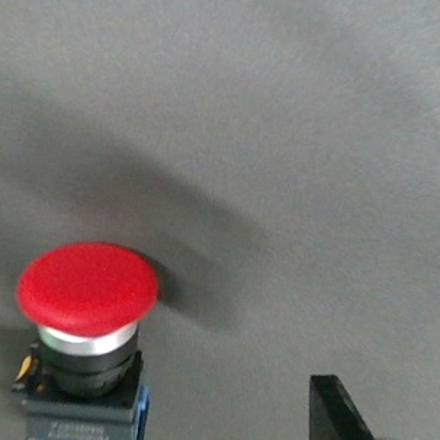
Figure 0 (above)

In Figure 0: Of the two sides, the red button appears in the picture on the left.
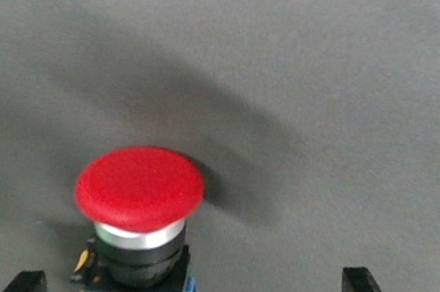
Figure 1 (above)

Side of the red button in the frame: left.
